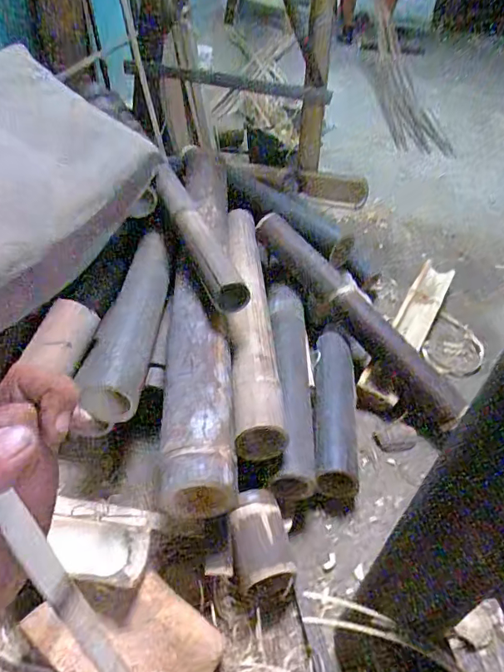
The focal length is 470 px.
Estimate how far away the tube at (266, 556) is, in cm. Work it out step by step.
Edge pixels: (247, 491), (271, 607)
Actual span ≈ 13.7 cm
Apparent span = √((271 − 247)² + (607 − 491)²) = 118 px
Depth = focal length × actual span ÷ apparent span = 470 × 13.7 ÷ 118 = 54.6 cm
